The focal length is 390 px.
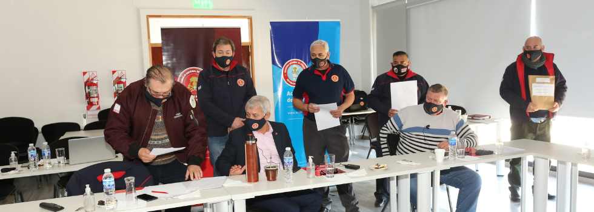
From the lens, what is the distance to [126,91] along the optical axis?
2600mm

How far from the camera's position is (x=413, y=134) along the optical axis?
10.9ft

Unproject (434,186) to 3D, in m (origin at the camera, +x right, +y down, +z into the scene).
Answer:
(0.98, 0.58, 2.78)

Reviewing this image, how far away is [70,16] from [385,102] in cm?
488

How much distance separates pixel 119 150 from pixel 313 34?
3953 millimetres

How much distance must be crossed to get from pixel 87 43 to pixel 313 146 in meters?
4.31

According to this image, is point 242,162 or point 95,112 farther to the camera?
point 95,112

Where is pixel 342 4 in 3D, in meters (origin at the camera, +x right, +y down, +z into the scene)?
(0.85, -1.91, 7.36)

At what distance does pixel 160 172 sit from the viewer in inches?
104

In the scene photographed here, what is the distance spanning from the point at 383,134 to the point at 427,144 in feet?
1.22

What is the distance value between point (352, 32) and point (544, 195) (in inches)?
202

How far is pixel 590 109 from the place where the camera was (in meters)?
4.77

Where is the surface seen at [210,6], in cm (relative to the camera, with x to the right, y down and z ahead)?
(-143, -163, 643)

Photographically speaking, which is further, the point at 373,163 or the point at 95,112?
the point at 95,112

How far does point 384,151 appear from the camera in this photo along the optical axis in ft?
11.2

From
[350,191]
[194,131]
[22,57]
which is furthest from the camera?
[22,57]

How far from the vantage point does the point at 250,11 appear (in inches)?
259

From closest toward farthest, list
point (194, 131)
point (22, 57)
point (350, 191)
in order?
point (194, 131) < point (350, 191) < point (22, 57)

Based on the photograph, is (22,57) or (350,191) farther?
(22,57)

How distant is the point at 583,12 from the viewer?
4.73 m

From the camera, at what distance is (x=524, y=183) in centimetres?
301

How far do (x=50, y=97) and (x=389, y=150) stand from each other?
5266 millimetres

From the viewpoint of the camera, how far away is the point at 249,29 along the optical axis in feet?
21.8
